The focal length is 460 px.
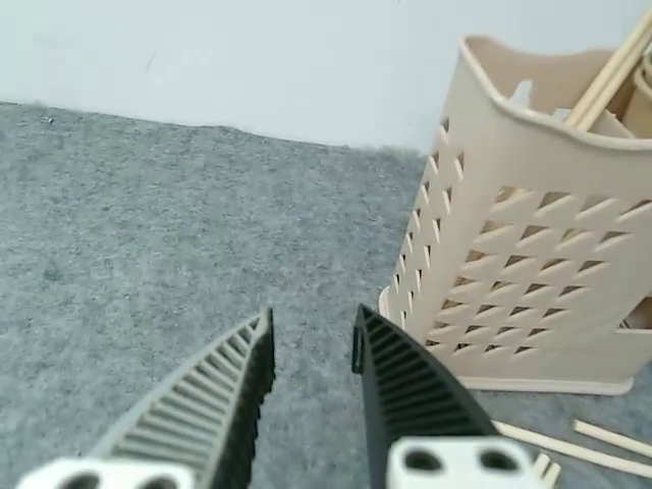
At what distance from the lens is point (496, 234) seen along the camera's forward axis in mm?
186

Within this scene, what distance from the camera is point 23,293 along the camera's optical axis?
0.884 ft

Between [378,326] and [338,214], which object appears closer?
[378,326]

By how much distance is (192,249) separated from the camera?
0.999ft

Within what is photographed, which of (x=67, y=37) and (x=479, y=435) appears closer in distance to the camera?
(x=479, y=435)

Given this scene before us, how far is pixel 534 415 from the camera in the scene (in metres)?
0.222

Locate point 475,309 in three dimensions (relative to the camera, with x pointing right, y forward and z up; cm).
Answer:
(7.1, 21.9, -2.9)

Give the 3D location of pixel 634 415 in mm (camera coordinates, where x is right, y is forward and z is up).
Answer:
(152, 227, -83)

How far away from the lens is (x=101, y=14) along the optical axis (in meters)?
0.399

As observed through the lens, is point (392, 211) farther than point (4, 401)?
Yes

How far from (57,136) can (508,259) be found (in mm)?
375

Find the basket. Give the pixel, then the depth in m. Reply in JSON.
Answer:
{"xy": [530, 254], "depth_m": 0.195}

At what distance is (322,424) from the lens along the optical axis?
22.6cm

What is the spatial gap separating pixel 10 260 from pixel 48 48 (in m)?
0.243

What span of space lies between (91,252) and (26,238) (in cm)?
4.6

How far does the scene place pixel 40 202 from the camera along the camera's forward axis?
33.3cm

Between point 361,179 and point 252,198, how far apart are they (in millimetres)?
95

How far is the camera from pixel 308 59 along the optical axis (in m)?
0.405
